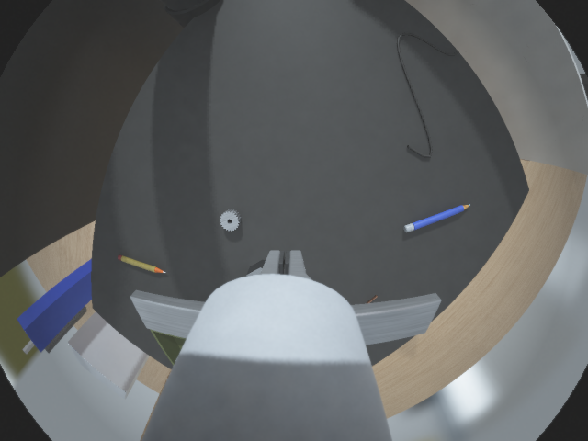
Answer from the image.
1. is the spot at pixel (184, 224) more distant from the lens than the spot at pixel (412, 120)
(Y/N)
Y
2. Where along the depth axis is the gear near (230, 222), counting from the camera?
About 23.7 cm.
3. which one closer to camera, the spot at pixel (270, 6) or the spot at pixel (444, 295)?
That's the spot at pixel (270, 6).
4. How far away does the pen near (435, 218) sit from the point where this was shot?
It's about 23.1 cm away.
5. What is the direct line distance between the gear near (230, 222) and the spot at pixel (184, 224)?
Estimated: 7.1 cm.
6. please estimate depth for the spot at pixel (504, 171)
Close to 21.0 cm.
7. In this photo, does the spot at pixel (244, 272) lie less than 20 cm from the point the shot was taken from? (Y/N)
N
